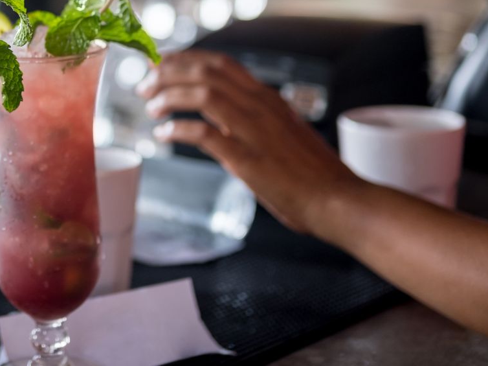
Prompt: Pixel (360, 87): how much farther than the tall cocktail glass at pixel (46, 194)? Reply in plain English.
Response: Pixel (360, 87) is farther by 0.415 meters.

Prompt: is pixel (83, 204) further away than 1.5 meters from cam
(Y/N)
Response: N

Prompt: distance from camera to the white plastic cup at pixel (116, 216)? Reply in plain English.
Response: Roughly 1.173 meters.

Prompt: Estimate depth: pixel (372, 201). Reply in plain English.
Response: Somewhere near 1.176 meters.

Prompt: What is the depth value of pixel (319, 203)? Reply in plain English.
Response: 1.191 meters.

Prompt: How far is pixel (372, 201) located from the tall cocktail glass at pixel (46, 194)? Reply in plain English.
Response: That's roughly 0.251 meters.

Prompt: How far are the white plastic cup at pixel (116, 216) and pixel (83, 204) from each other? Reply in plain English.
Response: About 0.125 meters, straight-line.

